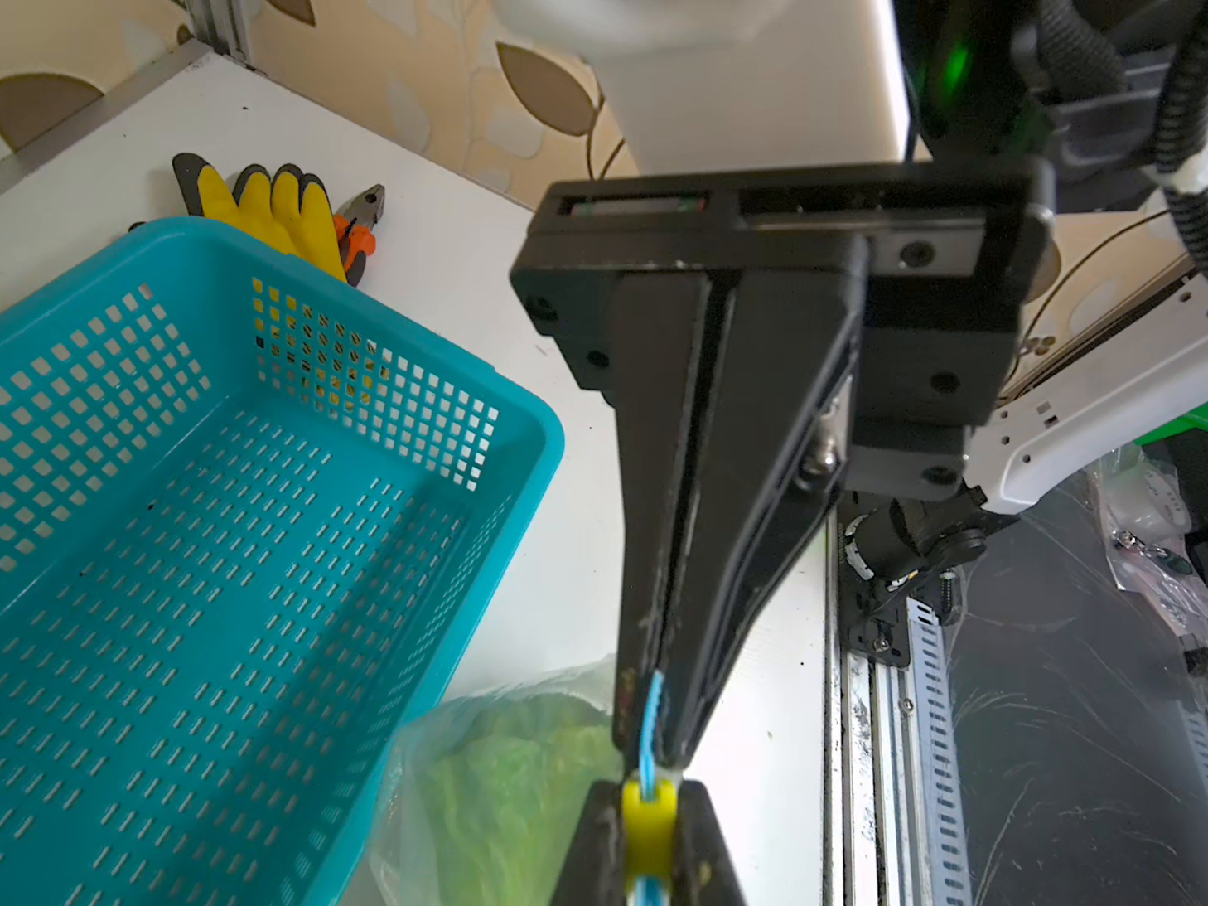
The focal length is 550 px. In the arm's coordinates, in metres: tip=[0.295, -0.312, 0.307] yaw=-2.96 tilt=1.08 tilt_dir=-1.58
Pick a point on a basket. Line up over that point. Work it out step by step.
Basket: pixel (200, 488)
Where the gripper would land: (649, 809)
Gap right in the picture ≈ -0.208 m
Gap up in the picture ≈ 0.190 m
Picture right, in the arm's axes = (cos(yaw), sin(yaw)) = (cos(-2.96), sin(-2.96)) = (-0.984, -0.181)
Picture up, in the arm's axes = (-sin(yaw), cos(yaw)) = (0.181, -0.984)
Move = gap right × picture right + gap up × picture up = -0.208 × (-0.984, -0.181) + 0.190 × (0.181, -0.984) = (0.239, -0.149) m
New position = tip + move = (0.295, -0.312) + (0.239, -0.149) = (0.534, -0.461) m
Length of the move = √(0.239² + (-0.149)²) = 0.282 m
Lined up before the move (within 0.02 m)? 0.282 ≥ 0.02, so no
